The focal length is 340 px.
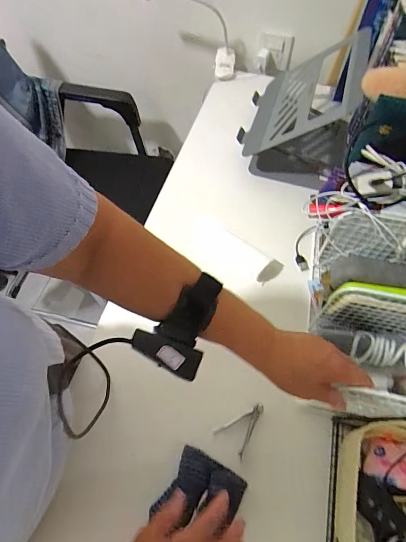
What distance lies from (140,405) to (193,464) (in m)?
0.115

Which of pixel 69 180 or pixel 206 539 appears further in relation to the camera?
pixel 206 539

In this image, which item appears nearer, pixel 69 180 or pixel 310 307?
pixel 69 180

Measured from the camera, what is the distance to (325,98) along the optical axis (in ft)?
2.656

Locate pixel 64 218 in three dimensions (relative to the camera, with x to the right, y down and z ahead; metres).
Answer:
(-0.100, -0.038, 0.243)

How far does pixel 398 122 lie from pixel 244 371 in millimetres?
391

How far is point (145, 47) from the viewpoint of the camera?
1.067m

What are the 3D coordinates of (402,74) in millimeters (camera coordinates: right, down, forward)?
(266, -263, 449)

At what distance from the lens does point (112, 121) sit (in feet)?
4.217

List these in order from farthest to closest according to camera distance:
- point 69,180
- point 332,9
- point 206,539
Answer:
point 332,9
point 206,539
point 69,180

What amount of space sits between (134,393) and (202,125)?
0.534 metres

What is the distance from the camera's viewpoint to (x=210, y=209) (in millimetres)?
752

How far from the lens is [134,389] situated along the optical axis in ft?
1.673

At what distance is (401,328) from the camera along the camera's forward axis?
47.1 centimetres

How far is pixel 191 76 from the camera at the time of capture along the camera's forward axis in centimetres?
104.9

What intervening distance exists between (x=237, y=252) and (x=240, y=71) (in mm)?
576

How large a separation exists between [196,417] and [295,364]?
0.711ft

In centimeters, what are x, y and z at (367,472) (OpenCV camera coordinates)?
(19.3, 23.7, 39.4)

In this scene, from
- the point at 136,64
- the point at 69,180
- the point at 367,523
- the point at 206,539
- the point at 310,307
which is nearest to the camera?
the point at 69,180

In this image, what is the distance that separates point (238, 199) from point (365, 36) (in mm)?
389

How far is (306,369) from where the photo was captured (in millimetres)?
331

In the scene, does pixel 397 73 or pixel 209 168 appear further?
pixel 209 168

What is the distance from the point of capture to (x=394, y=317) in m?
0.449
